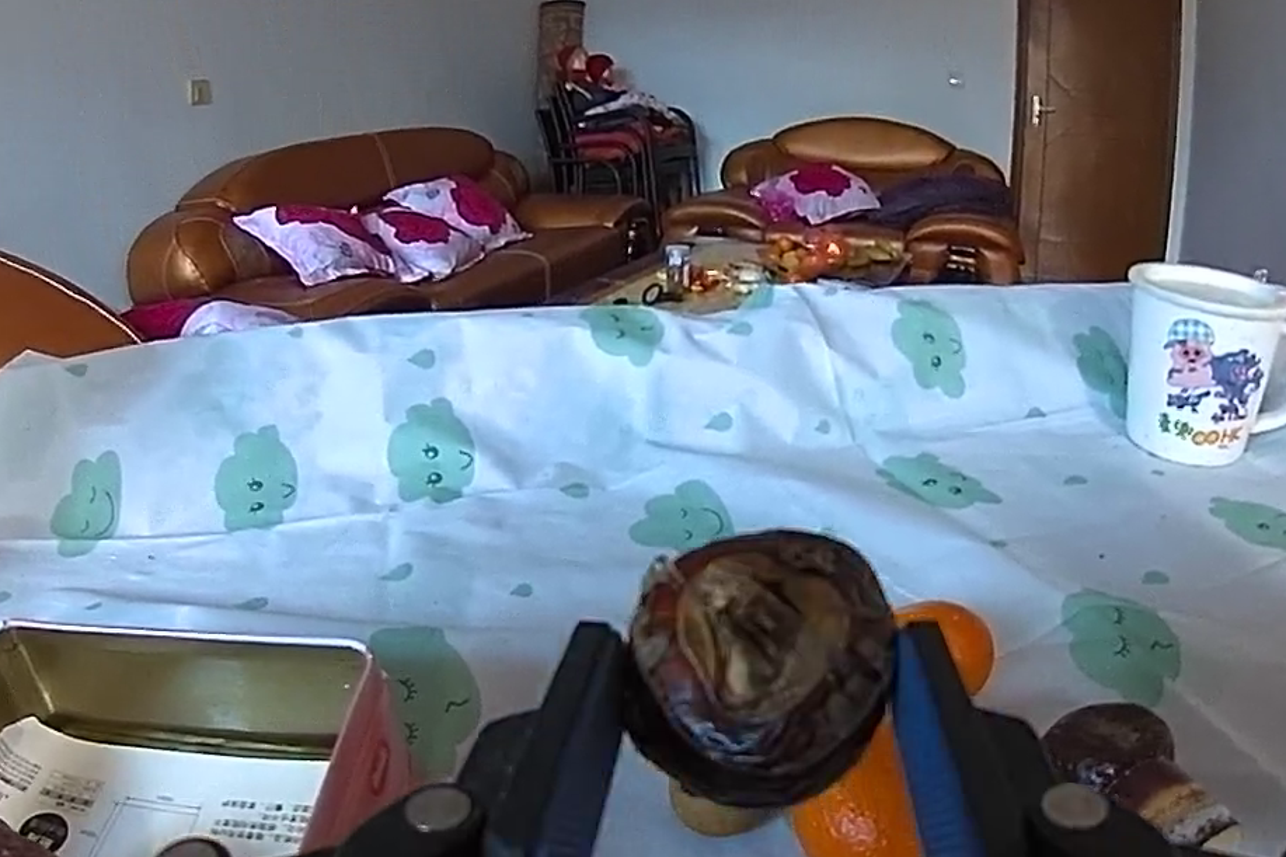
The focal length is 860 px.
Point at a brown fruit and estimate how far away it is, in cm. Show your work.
Location: (762, 637)
Endpoints: (636, 658), (890, 680)
Apparent size = sqrt((890 - 636)^2 + (680 - 658)^2) = 255 px
Physical size ≈ 3.4 cm
Depth = focal length * physical size / apparent size = 860 * 3.4 / 255 = 11.5 cm
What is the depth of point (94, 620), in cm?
25.0
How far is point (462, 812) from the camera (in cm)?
7.4
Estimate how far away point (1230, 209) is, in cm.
341.9
